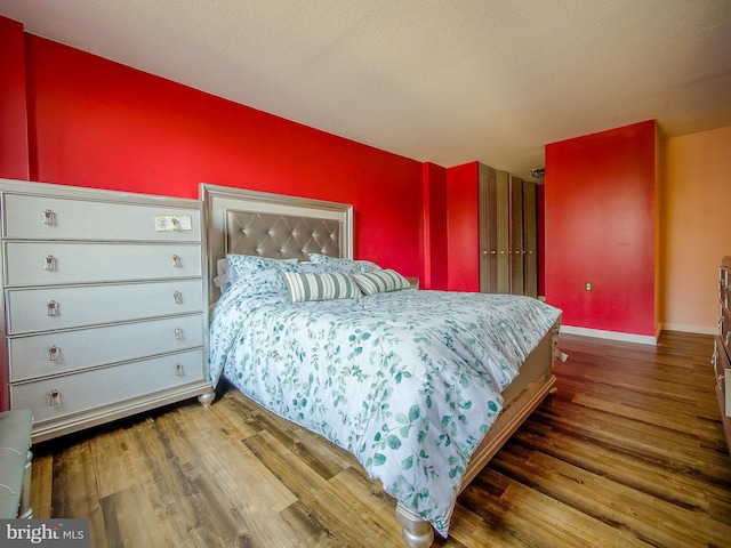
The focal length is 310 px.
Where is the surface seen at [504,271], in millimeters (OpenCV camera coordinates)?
(2285, -47, 5066)

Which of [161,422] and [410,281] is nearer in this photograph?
[161,422]

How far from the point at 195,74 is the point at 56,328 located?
1.92m

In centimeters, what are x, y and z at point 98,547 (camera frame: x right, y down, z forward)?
(-90, 93, 104)

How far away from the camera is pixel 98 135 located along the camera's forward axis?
2.04m

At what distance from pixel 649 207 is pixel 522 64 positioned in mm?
2335

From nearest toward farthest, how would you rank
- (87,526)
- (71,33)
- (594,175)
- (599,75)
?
(87,526) < (71,33) < (599,75) < (594,175)

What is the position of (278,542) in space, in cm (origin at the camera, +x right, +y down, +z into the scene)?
(-30, 93, 106)

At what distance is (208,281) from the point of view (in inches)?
87.0

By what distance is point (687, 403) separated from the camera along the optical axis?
6.46ft

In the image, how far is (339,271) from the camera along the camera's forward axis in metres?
2.65

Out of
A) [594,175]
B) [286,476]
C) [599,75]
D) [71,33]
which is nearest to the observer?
[286,476]

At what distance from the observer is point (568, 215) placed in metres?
3.80

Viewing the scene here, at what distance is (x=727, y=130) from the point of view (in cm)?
347

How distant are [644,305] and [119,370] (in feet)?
15.5

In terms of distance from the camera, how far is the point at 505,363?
136cm

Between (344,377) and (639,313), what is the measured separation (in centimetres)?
375

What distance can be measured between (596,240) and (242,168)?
3.95 m

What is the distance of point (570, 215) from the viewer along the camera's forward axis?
3781 millimetres

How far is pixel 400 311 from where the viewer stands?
1.68 m

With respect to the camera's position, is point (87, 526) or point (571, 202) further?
point (571, 202)

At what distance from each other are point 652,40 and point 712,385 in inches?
94.7
